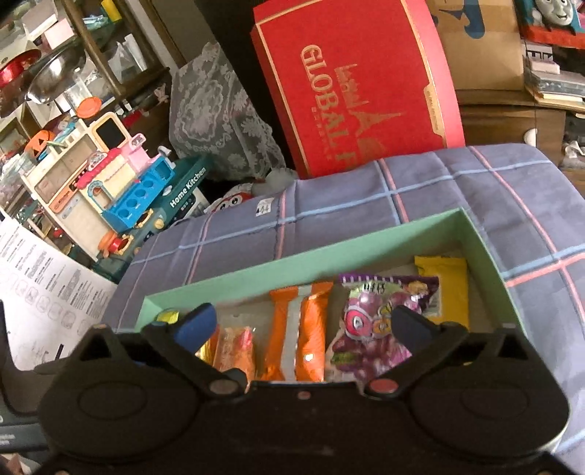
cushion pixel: cushion not found
nearest to cam (the surface at (216, 140)|the yellow pack at (445, 289)): yellow pack at (445, 289)
lens-to-surface at (504, 238) distance (cm): 23.2
